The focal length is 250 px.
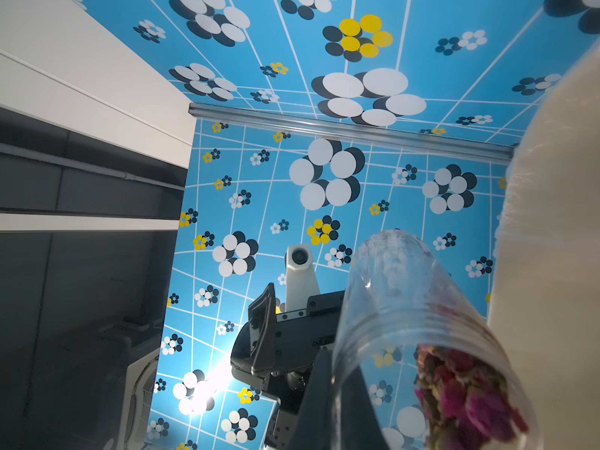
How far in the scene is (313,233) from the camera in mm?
757

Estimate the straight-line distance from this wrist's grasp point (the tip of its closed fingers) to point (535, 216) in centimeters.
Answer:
13.5

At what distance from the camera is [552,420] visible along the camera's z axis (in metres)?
0.126

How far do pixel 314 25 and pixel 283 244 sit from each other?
53.3 cm

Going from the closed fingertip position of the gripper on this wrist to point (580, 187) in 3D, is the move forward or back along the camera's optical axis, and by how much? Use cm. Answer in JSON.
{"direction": "forward", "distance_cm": 2.0}

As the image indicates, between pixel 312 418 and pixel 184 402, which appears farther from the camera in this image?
pixel 184 402

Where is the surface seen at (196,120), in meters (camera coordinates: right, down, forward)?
(-0.329, -0.317, 0.852)

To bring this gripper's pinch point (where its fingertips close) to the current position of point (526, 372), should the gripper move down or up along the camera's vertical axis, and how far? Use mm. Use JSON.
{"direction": "down", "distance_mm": 30}

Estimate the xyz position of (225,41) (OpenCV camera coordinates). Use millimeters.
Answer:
(-136, -321, 483)

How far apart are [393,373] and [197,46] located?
24.93 inches

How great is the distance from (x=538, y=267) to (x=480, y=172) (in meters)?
0.627

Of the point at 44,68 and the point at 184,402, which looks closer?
the point at 184,402

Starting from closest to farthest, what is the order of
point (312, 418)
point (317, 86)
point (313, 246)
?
point (312, 418) < point (317, 86) < point (313, 246)

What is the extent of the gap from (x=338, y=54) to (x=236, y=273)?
2.120 feet

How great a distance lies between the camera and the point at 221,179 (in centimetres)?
83.6

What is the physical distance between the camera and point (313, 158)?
0.745 m

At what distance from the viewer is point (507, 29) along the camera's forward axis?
0.300 metres

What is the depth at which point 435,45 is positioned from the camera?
0.355 metres

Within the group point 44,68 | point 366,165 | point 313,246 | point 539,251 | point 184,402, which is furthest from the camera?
point 44,68

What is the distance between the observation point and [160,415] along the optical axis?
37.55 inches

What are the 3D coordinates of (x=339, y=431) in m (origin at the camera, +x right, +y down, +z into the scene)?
(0.010, 0.048, 0.063)

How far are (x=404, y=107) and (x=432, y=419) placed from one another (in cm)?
57.9

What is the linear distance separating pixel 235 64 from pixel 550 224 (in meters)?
0.597

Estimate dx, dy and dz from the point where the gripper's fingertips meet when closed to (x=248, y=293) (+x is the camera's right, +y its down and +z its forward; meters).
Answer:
(-0.169, 0.156, 0.733)

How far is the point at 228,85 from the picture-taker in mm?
648

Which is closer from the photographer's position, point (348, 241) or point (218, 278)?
point (348, 241)

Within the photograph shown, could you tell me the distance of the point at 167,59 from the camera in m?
0.603
